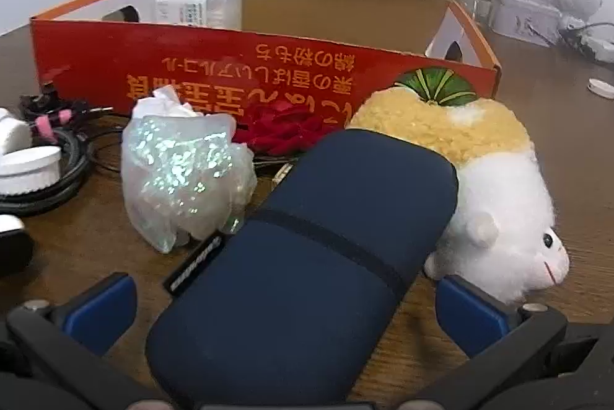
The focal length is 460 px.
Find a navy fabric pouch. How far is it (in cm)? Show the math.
Position in the image: (312, 267)
Edges: (235, 234), (388, 325)
Size in the image = sqrt((388 - 235)^2 + (325 - 234)^2) = 178 px
True size: about 6.5 cm
Depth = focal length * true size / size in the image = 460 * 6.5 / 178 = 16.8 cm
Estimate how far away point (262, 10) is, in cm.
48.9
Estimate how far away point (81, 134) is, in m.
0.28
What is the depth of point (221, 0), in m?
0.42
